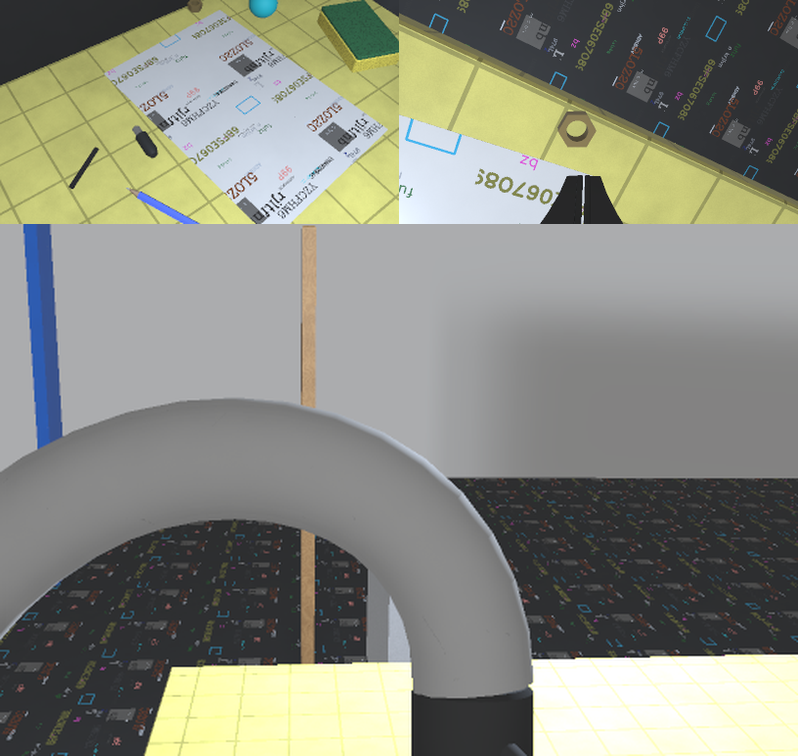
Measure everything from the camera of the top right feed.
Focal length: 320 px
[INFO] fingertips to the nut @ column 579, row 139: 2.6 inches
